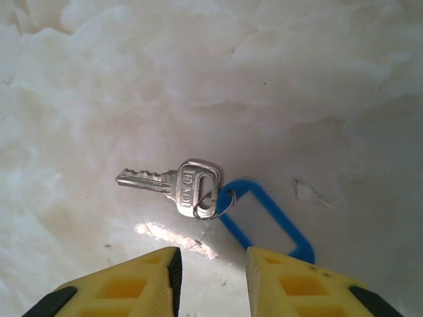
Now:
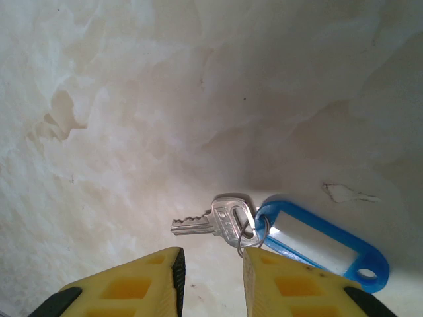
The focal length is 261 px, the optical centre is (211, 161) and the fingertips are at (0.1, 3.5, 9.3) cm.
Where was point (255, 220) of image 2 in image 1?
[219, 194]
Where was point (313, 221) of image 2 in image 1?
[272, 210]
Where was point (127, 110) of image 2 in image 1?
[136, 40]
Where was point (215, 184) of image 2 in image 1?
[193, 147]
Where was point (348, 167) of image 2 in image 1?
[321, 173]
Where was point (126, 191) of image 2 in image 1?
[82, 119]
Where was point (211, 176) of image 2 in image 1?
[193, 138]
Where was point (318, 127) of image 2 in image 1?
[313, 131]
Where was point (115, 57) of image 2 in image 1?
out of view
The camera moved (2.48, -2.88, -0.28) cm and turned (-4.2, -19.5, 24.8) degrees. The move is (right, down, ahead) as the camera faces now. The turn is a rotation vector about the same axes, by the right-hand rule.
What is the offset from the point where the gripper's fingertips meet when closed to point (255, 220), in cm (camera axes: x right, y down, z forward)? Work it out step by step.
Same point in image 1: (219, 194)
Lens distortion: small
Corrected for the turn = (219, 194) rotated by (4.2, 19.5, -24.8) degrees = (320, 150)
Disparity in y = 150 - 220 = -70 px
Pixels from centre = 150 - 161 = -11 px
Depth = (focal length * move down - pixels from centre * move ahead) / disparity = (261 * (-2.88) - (-11) * (-0.28)) / (-70) = (-751.68 - 3.08) / (-70) = -754.76 / (-70) = 10.8 cm
Right of the camera = (x - centre x) * depth / focal length = (255 - 211) * 10.8 / 261 = 1.8 cm
Down from the camera = (y - centre y) * depth / focal length = (220 - 161) * 10.8 / 261 = 2.4 cm
From the fingertips = (right, down, depth) - fingertips = (1.8, 2.4, 10.8) - (0.1, 3.5, 9.3) = (1.7, -1.1, 1.5) cm
Between the fingers? no
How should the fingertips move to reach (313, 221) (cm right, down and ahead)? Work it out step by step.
Same point in image 1: (272, 210)
Lens distortion: small
Corrected for the turn = (272, 210) rotated by (4.2, 19.5, -24.8) degrees = (389, 141)
Disparity in y = 141 - 221 = -80 px
Pixels from centre = 141 - 161 = -20 px
Depth = (focal length * move down - pixels from centre * move ahead) / disparity = (261 * (-2.88) - (-20) * (-0.28)) / (-80) = (-751.68 - 5.6) / (-80) = -757.28 / (-80) = 9.5 cm
Right of the camera = (x - centre x) * depth / focal length = (313 - 211) * 9.5 / 261 = 3.7 cm
Down from the camera = (y - centre y) * depth / focal length = (221 - 161) * 9.5 / 261 = 2.2 cm
From the fingertips = (right, down, depth) - fingertips = (3.7, 2.2, 9.5) - (0.1, 3.5, 9.3) = (3.6, -1.3, 0.2) cm
Between the fingers? maybe
